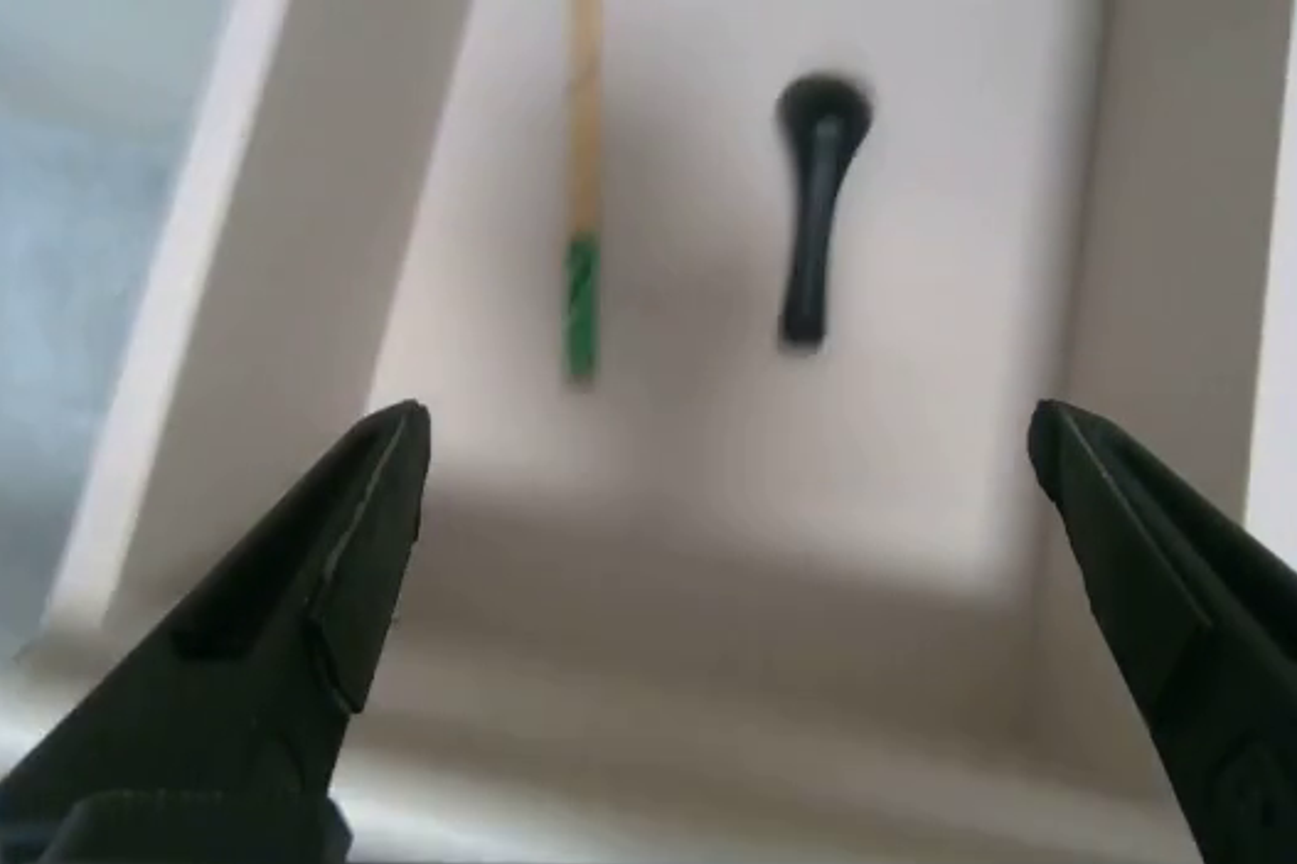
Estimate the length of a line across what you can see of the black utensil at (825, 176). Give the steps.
Actual size: about 12.9 cm
Opposite edges: (825, 75), (825, 333)
Apparent size = 333 - 75 = 258 px
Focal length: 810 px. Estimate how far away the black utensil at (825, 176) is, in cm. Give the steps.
Depth = focal length * actual size / apparent size = 810 * 12.9 / 258 = 40.5 cm
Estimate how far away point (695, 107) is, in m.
0.420
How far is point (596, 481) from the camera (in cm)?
39.8
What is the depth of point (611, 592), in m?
0.387
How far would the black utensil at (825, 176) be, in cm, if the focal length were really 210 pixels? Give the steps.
Depth = focal length * actual size / apparent size = 210 * 12.9 / 258 = 10.5 cm
